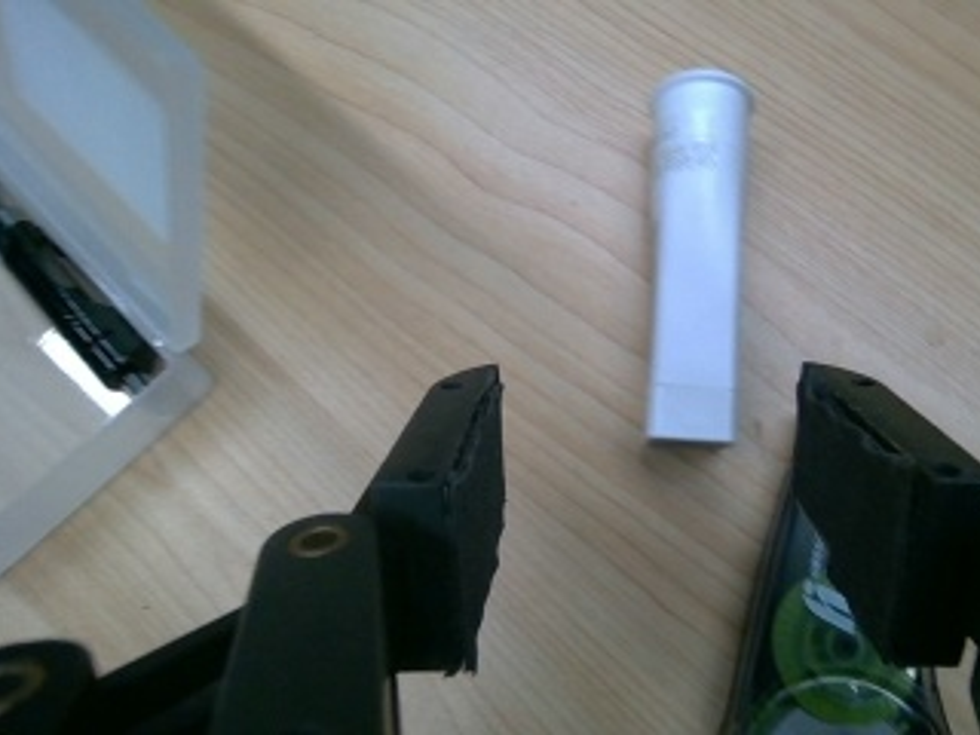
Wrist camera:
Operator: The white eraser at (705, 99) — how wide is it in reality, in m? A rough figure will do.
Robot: 0.02 metres
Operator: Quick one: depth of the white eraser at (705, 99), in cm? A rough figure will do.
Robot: 16 centimetres
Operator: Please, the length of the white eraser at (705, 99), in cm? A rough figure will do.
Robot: 9 centimetres
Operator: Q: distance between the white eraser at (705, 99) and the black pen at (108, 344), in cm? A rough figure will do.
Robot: 16 centimetres
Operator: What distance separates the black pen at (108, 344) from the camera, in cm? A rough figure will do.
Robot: 16 centimetres
